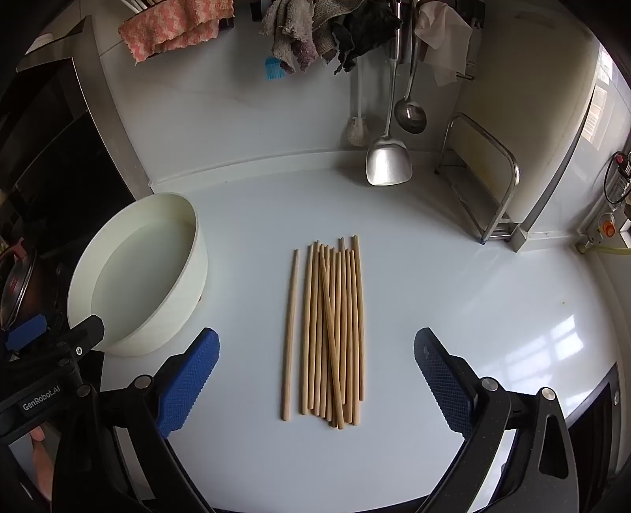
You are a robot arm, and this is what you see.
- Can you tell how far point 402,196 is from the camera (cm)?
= 42.6
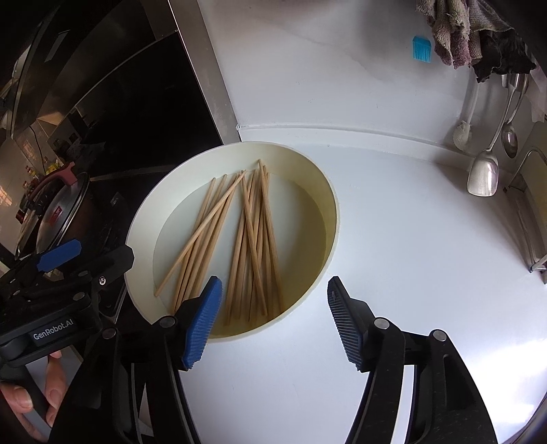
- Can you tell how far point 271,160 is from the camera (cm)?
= 31.2
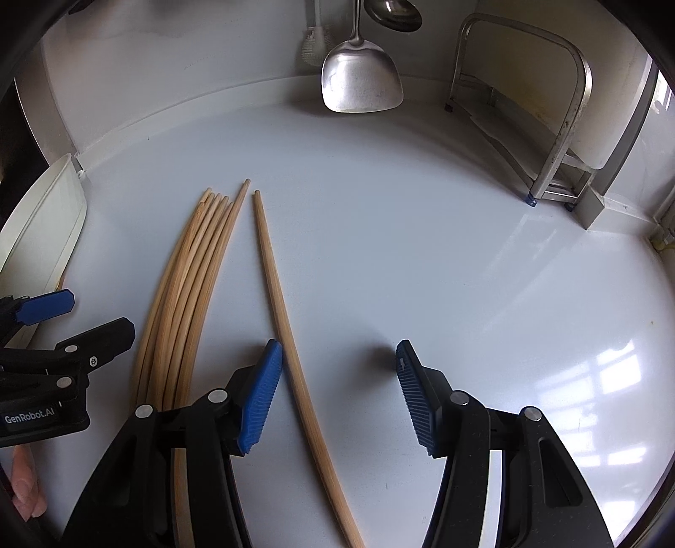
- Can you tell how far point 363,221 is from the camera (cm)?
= 17.0
